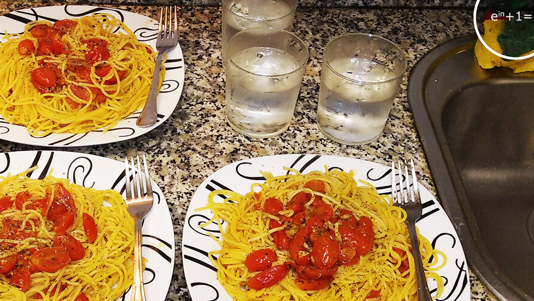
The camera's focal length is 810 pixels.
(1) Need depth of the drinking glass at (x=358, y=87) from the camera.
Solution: approximately 31.5 in
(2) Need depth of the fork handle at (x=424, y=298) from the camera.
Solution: approximately 26.9 in
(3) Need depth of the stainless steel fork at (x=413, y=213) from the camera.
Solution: approximately 29.6 in
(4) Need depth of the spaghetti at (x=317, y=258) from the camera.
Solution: approximately 27.3 in
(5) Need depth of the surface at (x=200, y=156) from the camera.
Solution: approximately 33.5 in
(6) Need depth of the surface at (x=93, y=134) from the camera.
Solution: approximately 32.5 in
